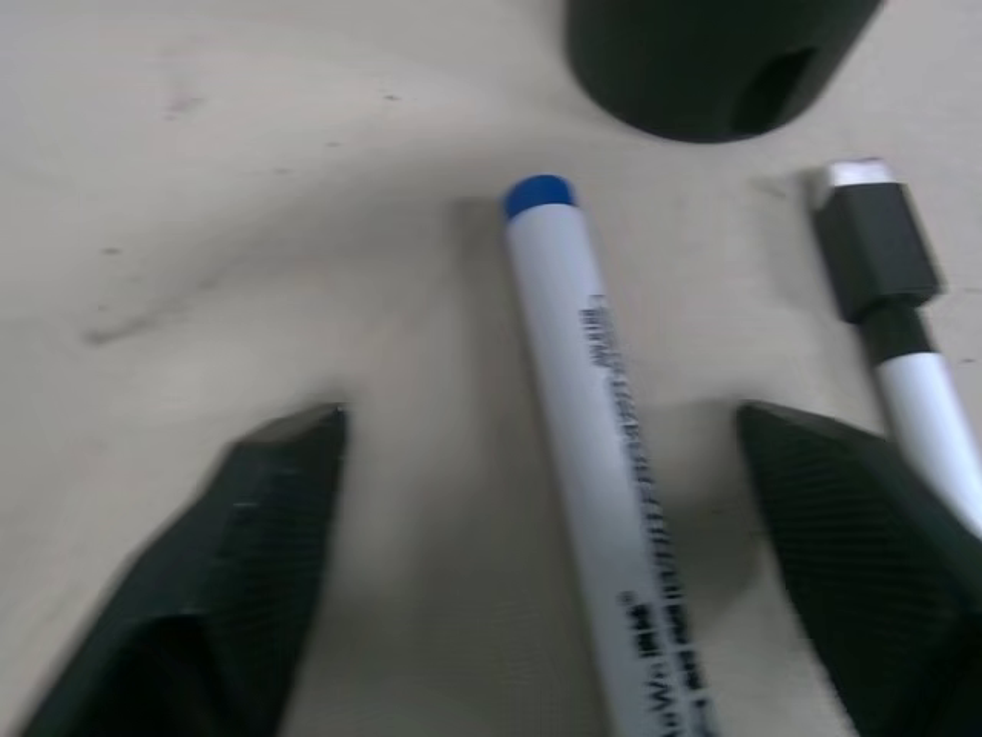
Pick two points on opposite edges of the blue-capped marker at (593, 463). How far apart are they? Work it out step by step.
Physical size ≈ 1.3 cm
Edge pixels: (559, 472), (643, 452)
Size in pixels = √((643 - 559)² + (472 - 452)²) = 86 px
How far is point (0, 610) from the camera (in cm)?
9.5
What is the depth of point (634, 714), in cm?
7.9
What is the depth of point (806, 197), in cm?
12.4
